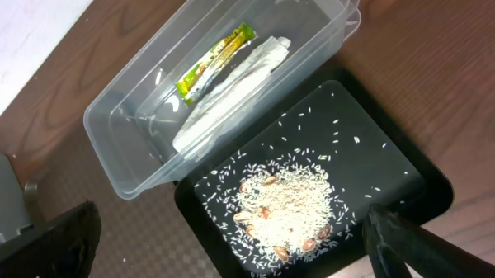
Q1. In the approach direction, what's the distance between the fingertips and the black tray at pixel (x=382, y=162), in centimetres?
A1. 18.9 cm.

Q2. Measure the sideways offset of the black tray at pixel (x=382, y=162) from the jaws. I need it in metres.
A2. 0.174 m to the right.

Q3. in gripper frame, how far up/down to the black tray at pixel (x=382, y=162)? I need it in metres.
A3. 0.091 m down.

